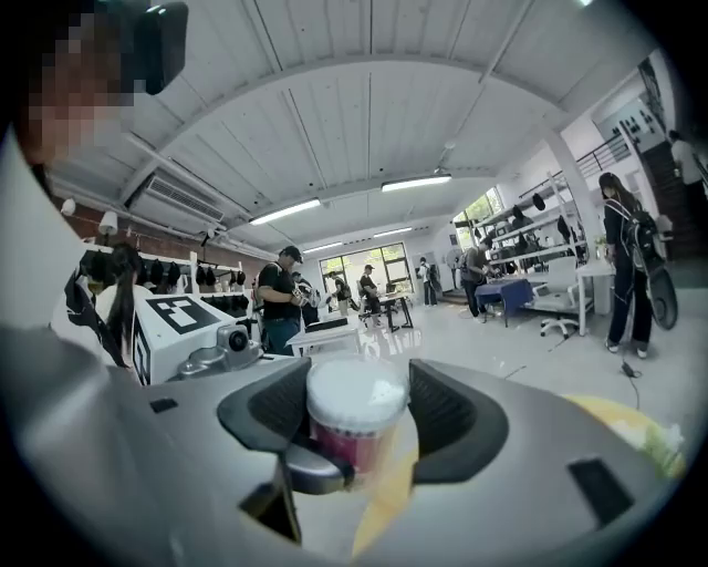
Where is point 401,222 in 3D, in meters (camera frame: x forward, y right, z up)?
(4.457, 1.134, 1.620)

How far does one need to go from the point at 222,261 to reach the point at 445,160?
4.62 m

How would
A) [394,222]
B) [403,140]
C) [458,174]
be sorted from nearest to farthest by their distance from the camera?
[403,140] < [458,174] < [394,222]

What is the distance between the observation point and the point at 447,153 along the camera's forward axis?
6.963ft

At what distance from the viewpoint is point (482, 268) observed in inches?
104.06

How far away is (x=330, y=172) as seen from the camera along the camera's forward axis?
7.428ft

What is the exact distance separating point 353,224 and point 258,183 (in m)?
2.74

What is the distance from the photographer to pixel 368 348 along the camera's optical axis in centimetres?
289.4

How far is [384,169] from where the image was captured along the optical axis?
2.45 meters

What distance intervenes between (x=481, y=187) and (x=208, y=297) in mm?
5698

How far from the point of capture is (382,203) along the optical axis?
357.5 cm

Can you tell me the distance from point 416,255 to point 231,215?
15.263 feet

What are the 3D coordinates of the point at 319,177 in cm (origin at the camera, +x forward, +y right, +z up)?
(233.5, -64.5, 159.9)

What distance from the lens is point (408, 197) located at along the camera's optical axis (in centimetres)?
350.2

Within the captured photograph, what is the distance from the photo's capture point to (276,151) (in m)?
1.61

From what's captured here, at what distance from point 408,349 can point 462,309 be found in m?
2.17

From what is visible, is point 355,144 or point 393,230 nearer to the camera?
point 355,144

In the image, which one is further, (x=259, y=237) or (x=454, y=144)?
(x=259, y=237)

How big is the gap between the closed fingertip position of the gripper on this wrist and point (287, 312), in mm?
1499

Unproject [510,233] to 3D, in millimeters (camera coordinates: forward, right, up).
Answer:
(2225, 2559, 800)

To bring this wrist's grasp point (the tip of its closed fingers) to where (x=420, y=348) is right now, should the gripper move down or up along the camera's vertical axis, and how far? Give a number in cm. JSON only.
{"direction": "down", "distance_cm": 99.4}

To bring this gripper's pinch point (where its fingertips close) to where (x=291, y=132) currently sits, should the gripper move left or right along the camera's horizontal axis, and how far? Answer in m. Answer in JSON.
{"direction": "left", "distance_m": 0.759}

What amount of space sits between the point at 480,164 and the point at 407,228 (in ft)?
8.28

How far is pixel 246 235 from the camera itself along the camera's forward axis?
344.4cm

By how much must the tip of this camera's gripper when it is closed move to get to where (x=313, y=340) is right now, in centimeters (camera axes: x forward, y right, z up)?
(120.7, -38.1, -45.0)

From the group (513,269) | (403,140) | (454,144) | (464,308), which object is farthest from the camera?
(464,308)

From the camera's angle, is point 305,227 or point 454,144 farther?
point 305,227
